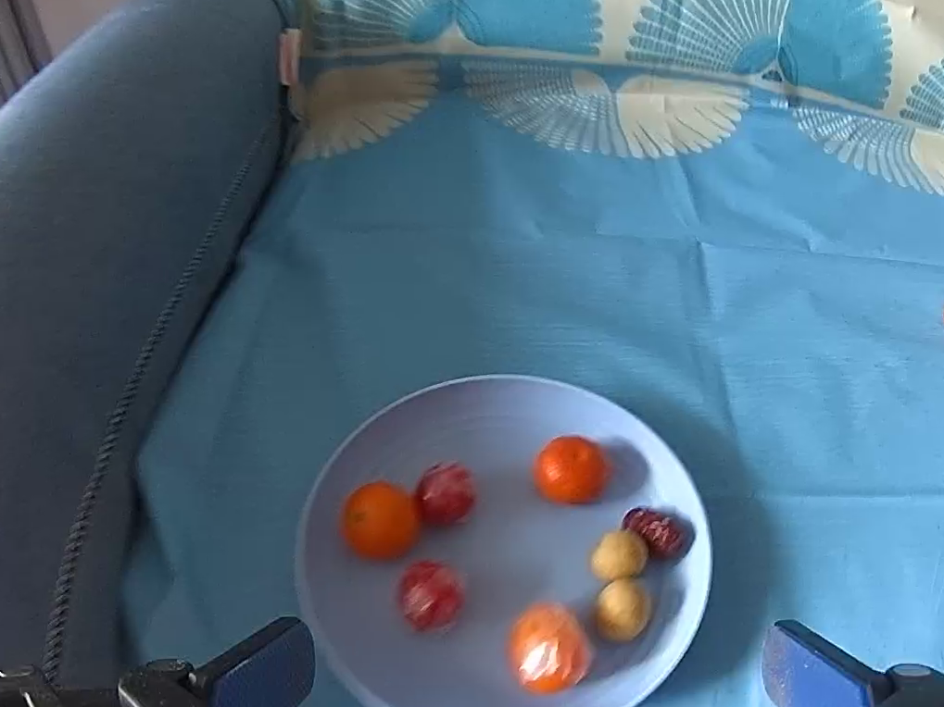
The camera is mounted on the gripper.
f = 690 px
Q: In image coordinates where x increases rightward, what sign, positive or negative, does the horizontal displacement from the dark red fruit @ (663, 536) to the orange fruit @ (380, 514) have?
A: Negative
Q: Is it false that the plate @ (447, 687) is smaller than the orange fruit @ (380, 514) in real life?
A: Yes
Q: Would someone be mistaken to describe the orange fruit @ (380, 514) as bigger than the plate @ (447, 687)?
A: Yes
